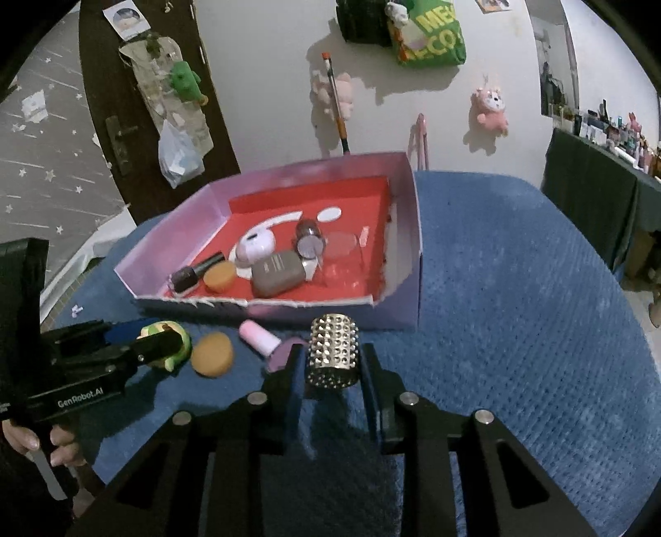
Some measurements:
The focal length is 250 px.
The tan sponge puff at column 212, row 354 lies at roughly seventeen centimetres from the camera.
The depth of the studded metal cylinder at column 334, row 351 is eleven centimetres.
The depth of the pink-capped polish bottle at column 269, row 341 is seventeen centimetres.
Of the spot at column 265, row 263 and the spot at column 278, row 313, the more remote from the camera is the spot at column 265, row 263.
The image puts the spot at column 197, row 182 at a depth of one hundred six centimetres.
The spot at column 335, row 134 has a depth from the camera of one hundred fourteen centimetres.
